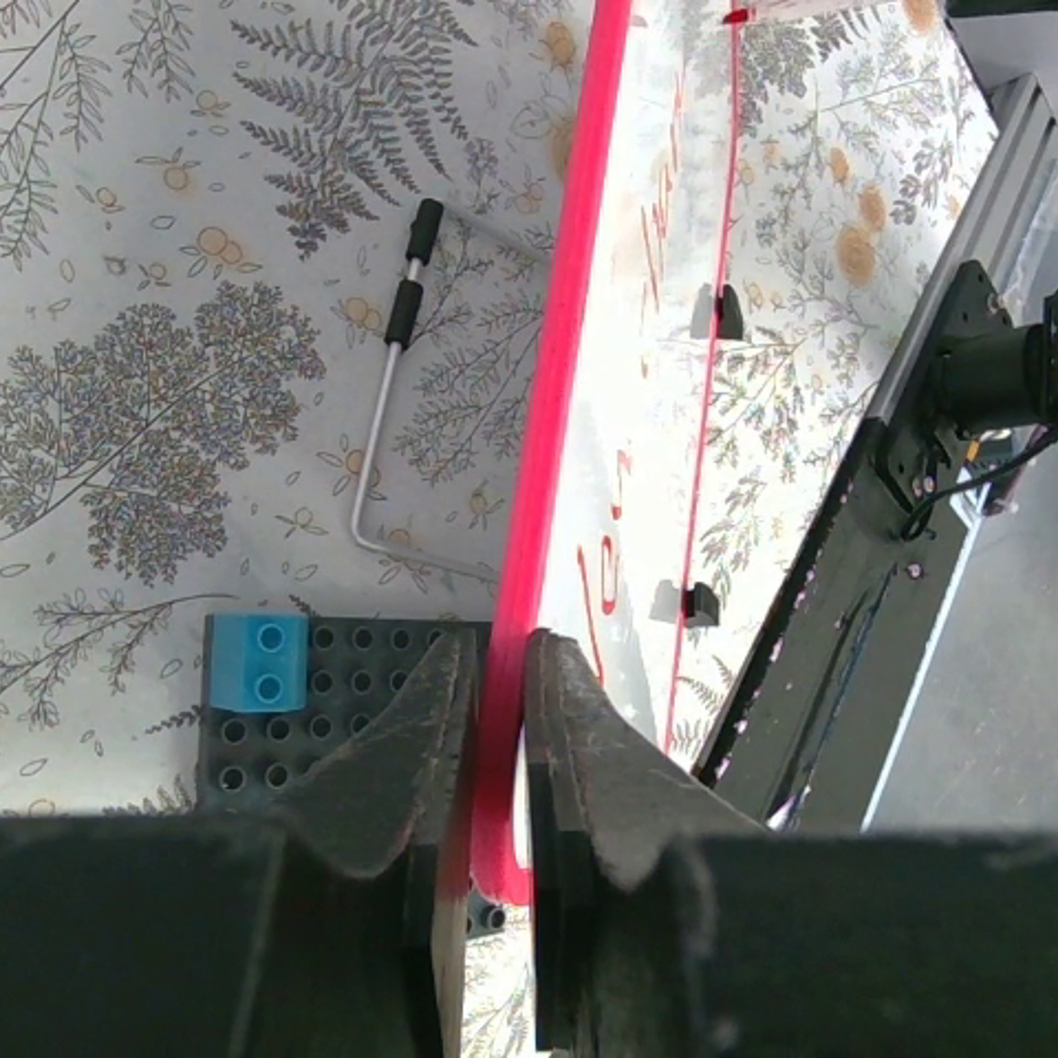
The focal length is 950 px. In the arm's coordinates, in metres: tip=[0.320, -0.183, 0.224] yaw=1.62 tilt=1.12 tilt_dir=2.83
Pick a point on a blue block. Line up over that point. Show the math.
Blue block: pixel (256, 640)
Spot straight below the gripper: (148, 658)
Offset right in the picture ≈ 0.028 m
Offset up in the picture ≈ 0.007 m
Picture right, in the arm's axes = (cos(yaw), sin(yaw)) = (cos(1.62), sin(1.62)) = (-0.049, 0.999)
Picture up, in the arm's axes = (-sin(yaw), cos(yaw)) = (-0.999, -0.049)
Move = offset right * picture right + offset up * picture up = 0.028 * (-0.049, 0.999) + 0.007 * (-0.999, -0.049) = (-0.008, 0.028) m
Goal = tip + move = (0.320, -0.183) + (-0.008, 0.028) = (0.312, -0.155) m
Length of the move = sqrt((-0.008)^2 + 0.028^2) = 0.029 m
Lined up already (within 0.02 m)? 0.029 >= 0.02, so no
